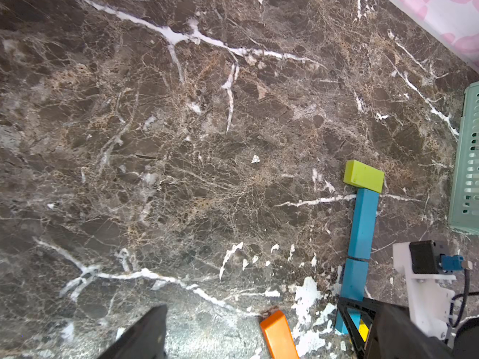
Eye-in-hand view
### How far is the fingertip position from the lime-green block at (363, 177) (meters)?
0.278 m from the fingertips.

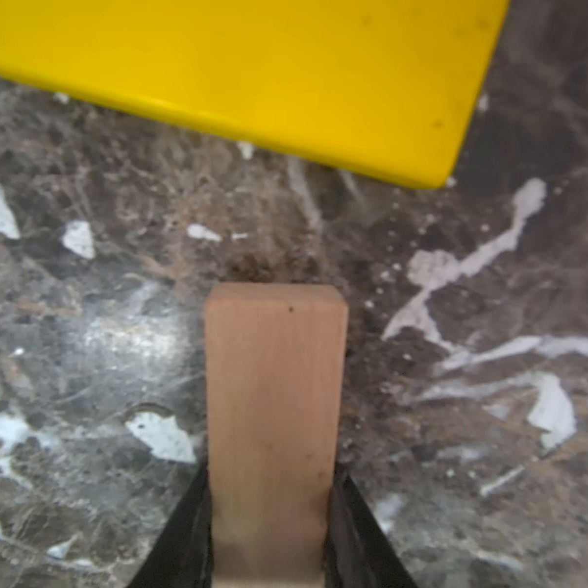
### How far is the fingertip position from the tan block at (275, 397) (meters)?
0.039 m from the fingertips.

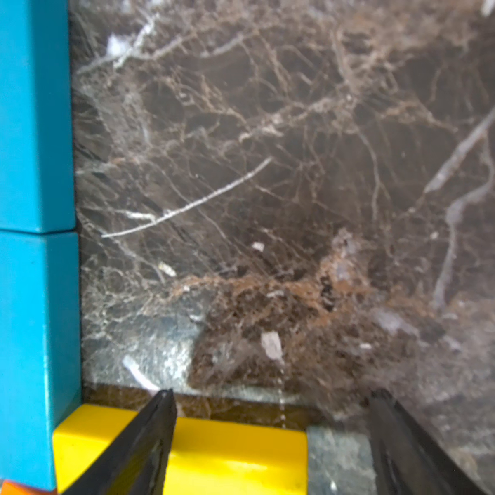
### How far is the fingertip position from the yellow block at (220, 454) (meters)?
0.021 m from the fingertips.

